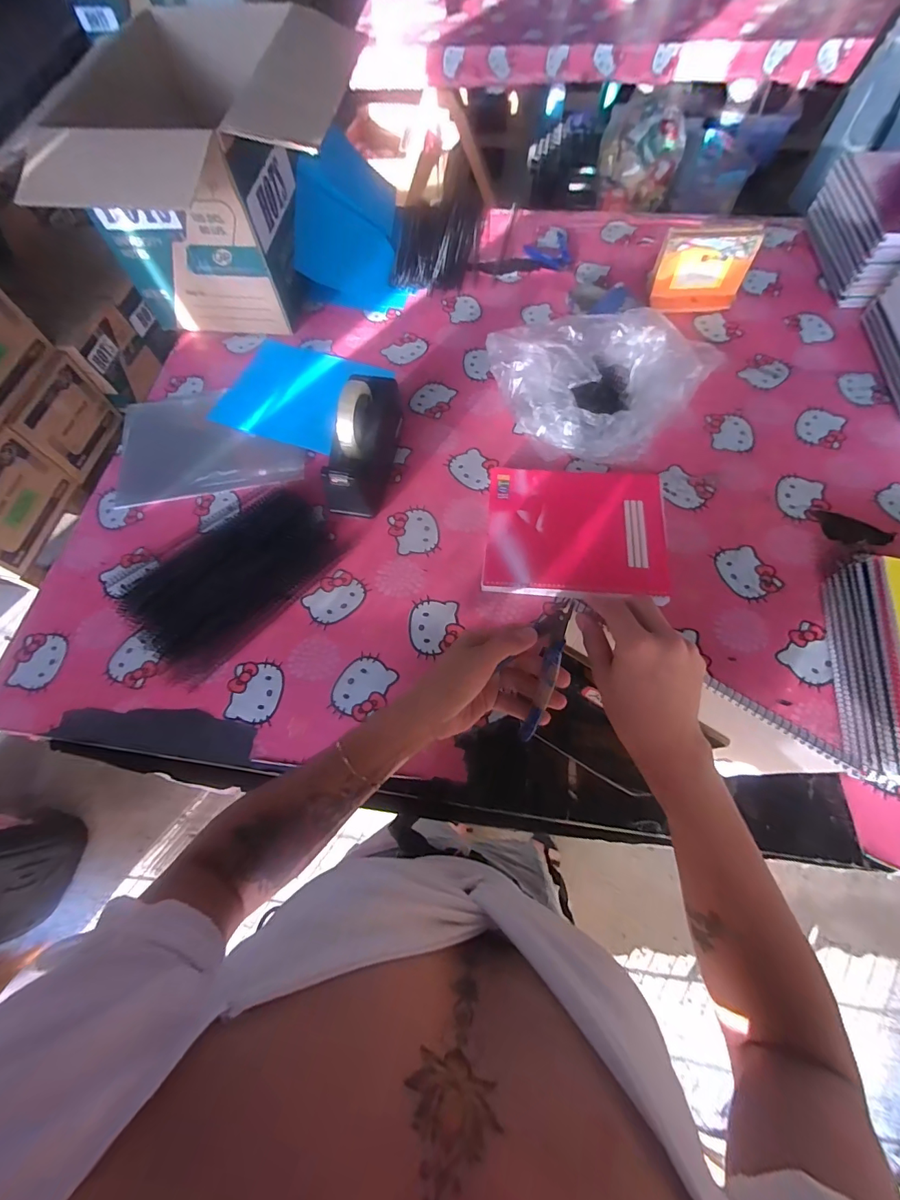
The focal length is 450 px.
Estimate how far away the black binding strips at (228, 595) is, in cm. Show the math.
Opposite edges: (150, 644), (320, 512)
Physical span ~ 30.5 cm
Span in the image = sqrt((320 - 150)**2 + (644 - 512)**2) = 215 px
Depth = focal length * physical span / span in the image = 450 * 30.5 / 215 = 63.8 cm
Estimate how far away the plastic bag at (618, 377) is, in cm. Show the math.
Opposite edges: (497, 387), (722, 359)
Physical span ~ 36.7 cm
Span in the image = sqrt((722 - 497)**2 + (387 - 359)**2) = 227 px
Depth = focal length * physical span / span in the image = 450 * 36.7 / 227 = 72.8 cm
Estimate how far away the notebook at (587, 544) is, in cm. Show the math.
Opposite edges: (486, 536), (665, 536)
Physical span ~ 26.0 cm
Span in the image = 665 - 486 = 179 px
Depth = focal length * physical span / span in the image = 450 * 26.0 / 179 = 65.4 cm
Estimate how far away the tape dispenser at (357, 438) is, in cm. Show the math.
Opposite edges: (378, 376), (348, 515)
Physical span ~ 21.5 cm
Span in the image = sqrt((378 - 348)**2 + (515 - 376)**2) = 142 px
Depth = focal length * physical span / span in the image = 450 * 21.5 / 142 = 68.1 cm
